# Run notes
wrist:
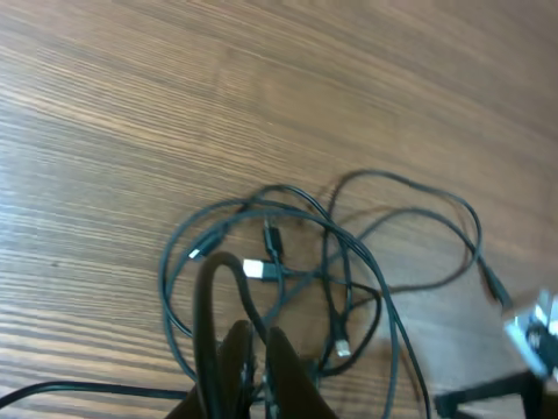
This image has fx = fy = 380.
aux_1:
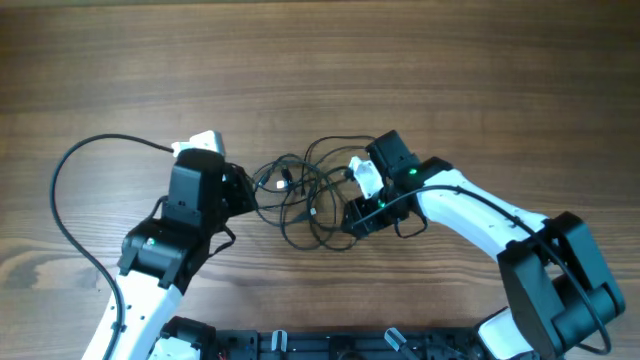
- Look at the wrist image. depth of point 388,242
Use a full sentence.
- From where the picture was taken, point 388,242 is about 0.325 meters away.
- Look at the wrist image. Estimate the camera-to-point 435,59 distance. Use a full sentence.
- From where the picture was taken, point 435,59 is about 0.392 meters away.
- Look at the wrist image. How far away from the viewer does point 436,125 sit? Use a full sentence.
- Measured from the camera, point 436,125 is 0.374 meters away.
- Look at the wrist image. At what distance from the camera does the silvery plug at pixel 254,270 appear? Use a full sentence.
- The silvery plug at pixel 254,270 appears at a camera distance of 0.272 meters.
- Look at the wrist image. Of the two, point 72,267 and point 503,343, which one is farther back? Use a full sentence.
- Of the pair point 72,267 and point 503,343, the one farther out is point 503,343.
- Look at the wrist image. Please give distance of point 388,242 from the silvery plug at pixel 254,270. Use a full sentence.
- A string stretched from point 388,242 to the silvery plug at pixel 254,270 would measure 0.124 meters.
